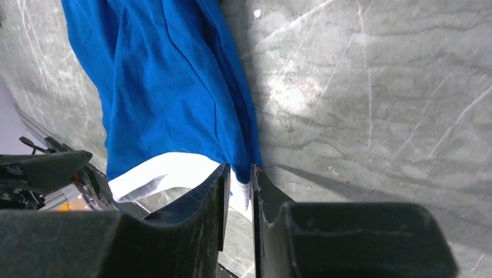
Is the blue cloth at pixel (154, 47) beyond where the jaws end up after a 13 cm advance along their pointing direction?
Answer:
nope
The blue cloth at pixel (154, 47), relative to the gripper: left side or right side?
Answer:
left
